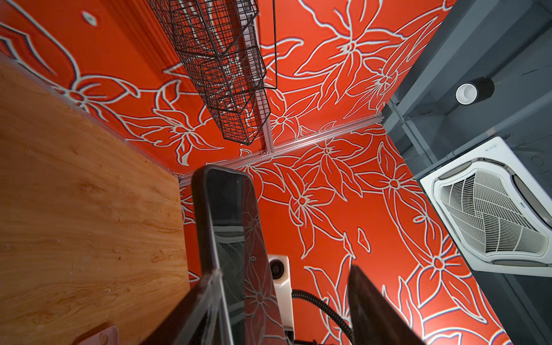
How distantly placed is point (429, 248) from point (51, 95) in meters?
1.10

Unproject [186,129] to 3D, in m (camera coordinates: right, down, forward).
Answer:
(-0.288, -0.109, 0.603)

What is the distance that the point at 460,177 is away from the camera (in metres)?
1.76

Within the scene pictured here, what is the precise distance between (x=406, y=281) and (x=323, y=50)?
751 millimetres

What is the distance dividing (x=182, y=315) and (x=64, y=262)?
39.4 centimetres

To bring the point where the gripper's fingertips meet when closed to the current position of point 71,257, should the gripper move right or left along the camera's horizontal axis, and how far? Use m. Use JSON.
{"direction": "left", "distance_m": 0.335}

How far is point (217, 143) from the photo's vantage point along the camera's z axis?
71.8cm

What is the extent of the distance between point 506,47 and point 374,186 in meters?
2.40

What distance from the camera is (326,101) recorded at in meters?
0.70

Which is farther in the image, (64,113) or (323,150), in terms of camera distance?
(323,150)

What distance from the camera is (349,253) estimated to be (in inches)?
28.03

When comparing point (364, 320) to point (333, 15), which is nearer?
point (364, 320)

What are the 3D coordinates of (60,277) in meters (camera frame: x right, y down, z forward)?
(-0.327, 0.154, 0.289)

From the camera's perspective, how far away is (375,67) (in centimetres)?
61.7

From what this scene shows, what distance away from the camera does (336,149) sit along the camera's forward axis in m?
0.87

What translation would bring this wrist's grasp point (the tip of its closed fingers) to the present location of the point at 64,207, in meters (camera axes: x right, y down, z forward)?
(-0.358, 0.013, 0.226)

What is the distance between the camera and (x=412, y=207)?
76.0cm

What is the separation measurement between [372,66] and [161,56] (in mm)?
584

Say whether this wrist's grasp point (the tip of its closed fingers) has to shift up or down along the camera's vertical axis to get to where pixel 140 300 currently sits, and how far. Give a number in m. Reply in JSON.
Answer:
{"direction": "down", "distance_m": 0.220}

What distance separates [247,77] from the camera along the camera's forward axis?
0.48 m

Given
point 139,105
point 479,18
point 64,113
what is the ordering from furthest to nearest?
point 479,18 → point 139,105 → point 64,113

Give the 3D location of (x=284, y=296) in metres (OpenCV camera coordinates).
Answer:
(0.007, 0.151, 0.241)

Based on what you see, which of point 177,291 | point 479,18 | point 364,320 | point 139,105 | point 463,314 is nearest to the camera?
point 364,320

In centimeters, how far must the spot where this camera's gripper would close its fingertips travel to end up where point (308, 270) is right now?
68.3

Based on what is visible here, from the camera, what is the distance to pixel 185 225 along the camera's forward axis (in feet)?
2.53

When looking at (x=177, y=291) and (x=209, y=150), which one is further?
(x=209, y=150)

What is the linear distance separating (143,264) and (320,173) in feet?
2.15
